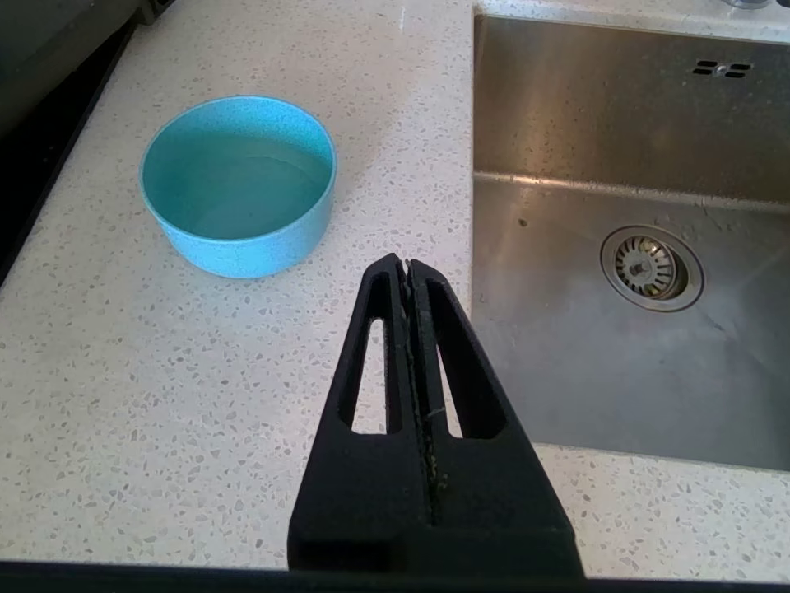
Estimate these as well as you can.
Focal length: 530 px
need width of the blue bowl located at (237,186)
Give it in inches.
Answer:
about 4.4 in
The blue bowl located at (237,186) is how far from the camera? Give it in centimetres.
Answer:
about 34.1 cm
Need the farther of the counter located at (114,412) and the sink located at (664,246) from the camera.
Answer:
the sink
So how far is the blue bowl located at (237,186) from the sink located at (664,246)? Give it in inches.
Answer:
about 15.8 in
